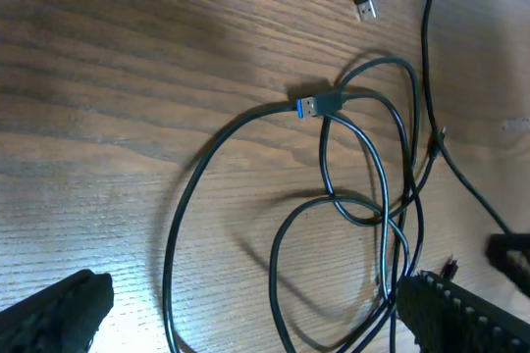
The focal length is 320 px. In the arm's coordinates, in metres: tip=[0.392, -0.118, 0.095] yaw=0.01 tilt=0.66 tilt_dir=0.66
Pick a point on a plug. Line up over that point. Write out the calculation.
Plug: at (309, 104)
Where the gripper would land: (160, 223)
Error right in the image ≈ 0.100 m
Error up in the image ≈ 0.075 m
Image right, in the arm's axes = (cos(yaw), sin(yaw)) = (cos(0.01), sin(0.01)) = (1.000, 0.010)
Image up, in the arm's axes = (-sin(yaw), cos(yaw)) = (-0.010, 1.000)
Move = error right × image right + error up × image up = 0.100 × (1.000, 0.010) + 0.075 × (-0.010, 1.000) = (0.099, 0.076) m
Target = tip + move = (0.392, -0.118) + (0.099, 0.076) = (0.491, -0.042) m
Length of the move = √(0.099² + 0.076²) = 0.125 m
Lined up before moving (within 0.02 m)? 0.125 ≥ 0.02, so no
